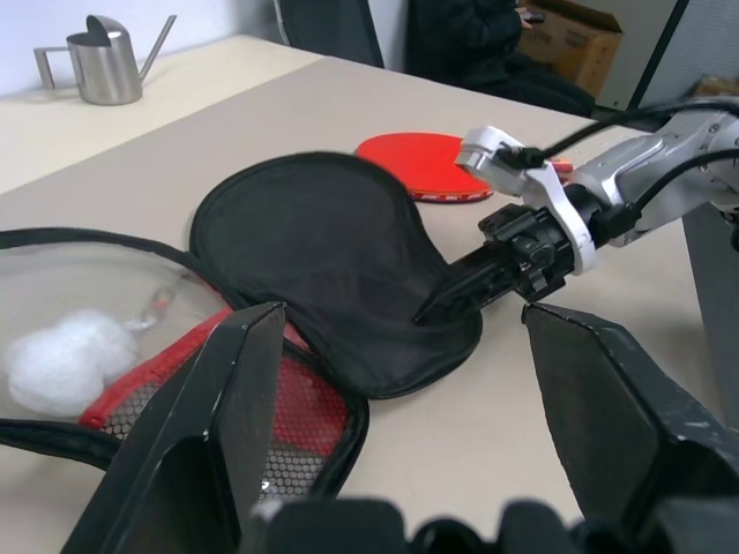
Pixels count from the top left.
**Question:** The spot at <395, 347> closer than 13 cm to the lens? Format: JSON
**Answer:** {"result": false}

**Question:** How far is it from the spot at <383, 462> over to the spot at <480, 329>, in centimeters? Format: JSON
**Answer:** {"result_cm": 12.3}

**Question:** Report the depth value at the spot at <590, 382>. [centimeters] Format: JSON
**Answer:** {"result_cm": 7.5}

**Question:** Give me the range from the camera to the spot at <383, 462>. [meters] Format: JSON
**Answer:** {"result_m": 0.253}

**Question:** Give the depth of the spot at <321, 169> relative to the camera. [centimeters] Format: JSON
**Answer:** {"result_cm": 48.4}

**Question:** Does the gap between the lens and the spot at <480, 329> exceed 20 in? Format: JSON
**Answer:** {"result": false}

